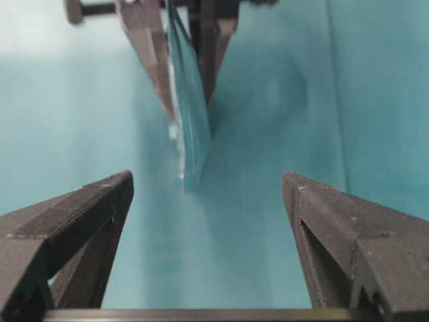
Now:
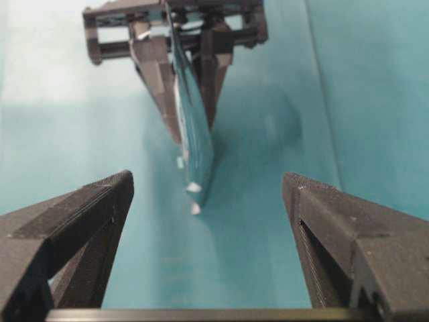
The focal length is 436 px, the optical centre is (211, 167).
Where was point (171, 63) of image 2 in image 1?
[166, 31]
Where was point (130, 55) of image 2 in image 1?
[116, 15]
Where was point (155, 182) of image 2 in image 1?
[145, 153]
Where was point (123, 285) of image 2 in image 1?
hidden
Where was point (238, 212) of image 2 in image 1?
[234, 189]
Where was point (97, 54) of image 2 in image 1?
[78, 15]
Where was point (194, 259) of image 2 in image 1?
[185, 238]
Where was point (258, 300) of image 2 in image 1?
[251, 282]
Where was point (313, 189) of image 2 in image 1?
on the gripper
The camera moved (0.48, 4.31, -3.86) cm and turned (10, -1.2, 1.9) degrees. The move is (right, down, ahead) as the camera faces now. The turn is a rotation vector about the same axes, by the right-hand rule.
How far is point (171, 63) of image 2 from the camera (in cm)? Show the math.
Match in image 1: (166, 31)
Lens distortion: small
Corrected for the turn = (166, 31) rotated by (-10, 1.2, -1.9) degrees = (174, 112)
Shift in y = 112 - 63 = 49 px
Pixels from centre = 112 - 167 = -55 px
Depth = (focal length * move down - pixels from centre * move ahead) / shift = (436 * 4.31 - (-55) * (-3.86)) / 49 = (1879.16 - 212.3) / 49 = 1666.86 / 49 = 34.0 cm
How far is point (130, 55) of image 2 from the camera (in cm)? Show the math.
Match in image 1: (116, 15)
Lens distortion: small
Corrected for the turn = (116, 15) rotated by (-10, 1.2, -1.9) degrees = (126, 100)
Shift in y = 100 - 55 = 45 px
Pixels from centre = 100 - 167 = -67 px
Depth = (focal length * move down - pixels from centre * move ahead) / shift = (436 * 4.31 - (-67) * (-3.86)) / 45 = (1879.16 - 258.62) / 45 = 1620.54 / 45 = 36.0 cm
